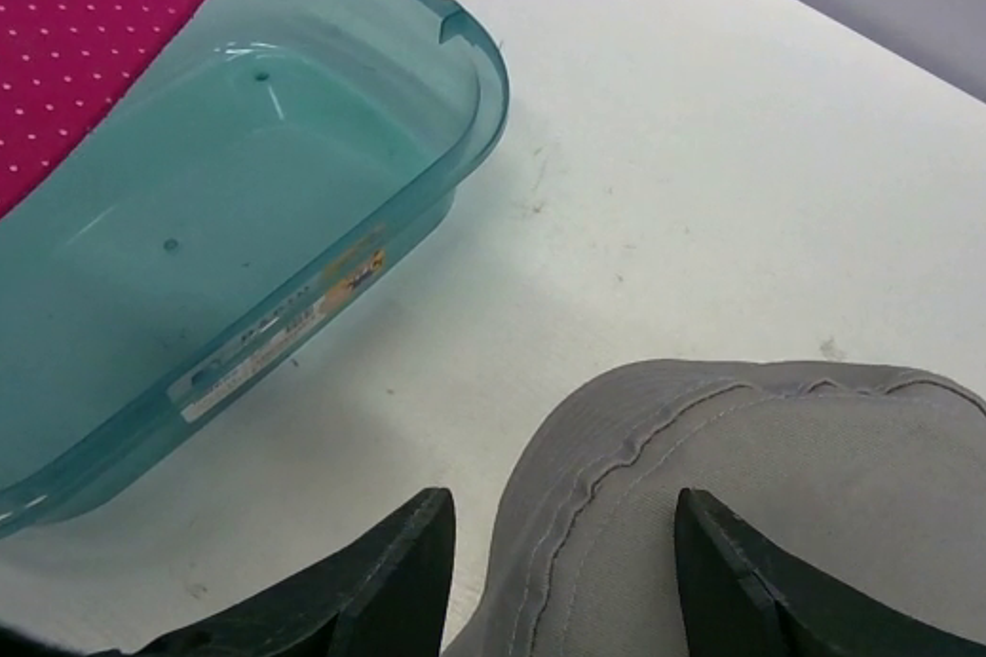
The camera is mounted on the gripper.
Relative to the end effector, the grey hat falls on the right.
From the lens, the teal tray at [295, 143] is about 449 millimetres away.
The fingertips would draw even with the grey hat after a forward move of 7 millimetres.
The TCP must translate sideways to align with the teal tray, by 159 millimetres to the left.
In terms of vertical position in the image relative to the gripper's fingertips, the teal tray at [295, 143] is further up.
